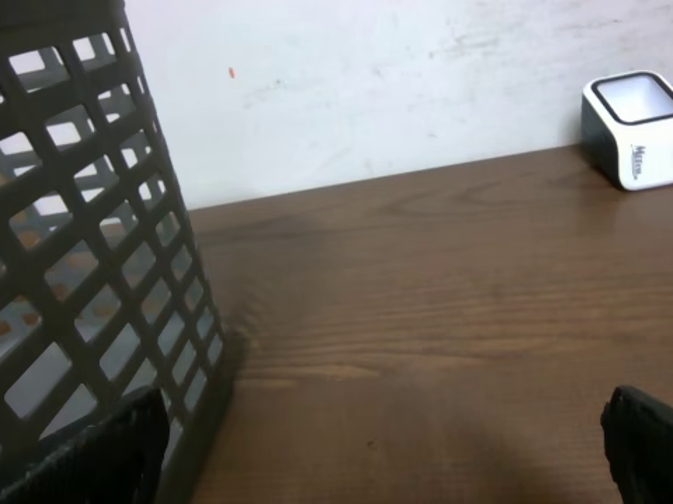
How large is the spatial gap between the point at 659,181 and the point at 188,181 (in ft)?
1.83

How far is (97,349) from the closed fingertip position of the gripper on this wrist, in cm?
15.5

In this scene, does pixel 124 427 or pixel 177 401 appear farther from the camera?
pixel 177 401

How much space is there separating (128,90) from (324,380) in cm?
22.0

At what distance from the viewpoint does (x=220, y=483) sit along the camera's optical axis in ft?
0.93

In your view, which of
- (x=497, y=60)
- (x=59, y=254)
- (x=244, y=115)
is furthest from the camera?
(x=244, y=115)

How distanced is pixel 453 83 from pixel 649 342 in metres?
0.37

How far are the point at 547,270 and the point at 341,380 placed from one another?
19.4 cm

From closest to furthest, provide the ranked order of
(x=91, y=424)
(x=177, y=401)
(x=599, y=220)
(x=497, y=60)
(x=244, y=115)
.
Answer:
(x=91, y=424)
(x=177, y=401)
(x=599, y=220)
(x=497, y=60)
(x=244, y=115)

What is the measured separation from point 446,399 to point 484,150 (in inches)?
15.08

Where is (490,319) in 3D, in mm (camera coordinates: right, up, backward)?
(118, -52, -339)

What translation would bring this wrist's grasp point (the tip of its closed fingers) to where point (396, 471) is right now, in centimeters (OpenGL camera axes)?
(2.6, -9.2, -16.4)

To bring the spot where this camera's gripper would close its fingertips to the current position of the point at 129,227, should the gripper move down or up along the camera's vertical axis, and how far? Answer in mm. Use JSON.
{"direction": "up", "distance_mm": 46}

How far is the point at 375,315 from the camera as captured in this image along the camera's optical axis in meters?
0.38

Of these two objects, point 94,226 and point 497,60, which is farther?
point 497,60

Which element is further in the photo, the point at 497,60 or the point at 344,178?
the point at 344,178

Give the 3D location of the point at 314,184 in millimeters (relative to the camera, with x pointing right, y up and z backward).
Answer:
(-27, 91, -617)

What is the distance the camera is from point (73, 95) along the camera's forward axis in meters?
0.20

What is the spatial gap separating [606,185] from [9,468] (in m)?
0.53

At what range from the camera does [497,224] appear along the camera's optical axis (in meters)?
0.45

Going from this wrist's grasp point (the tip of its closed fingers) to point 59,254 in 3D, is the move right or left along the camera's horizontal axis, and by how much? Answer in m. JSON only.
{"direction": "left", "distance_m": 0.116}

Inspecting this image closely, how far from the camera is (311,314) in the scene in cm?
40.2

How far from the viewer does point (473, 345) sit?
32.3cm

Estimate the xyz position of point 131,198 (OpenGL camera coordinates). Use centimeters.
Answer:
(-9.9, 2.6, -23.2)

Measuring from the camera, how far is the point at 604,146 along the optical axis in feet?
1.50

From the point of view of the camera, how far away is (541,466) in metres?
0.24

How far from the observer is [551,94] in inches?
20.85
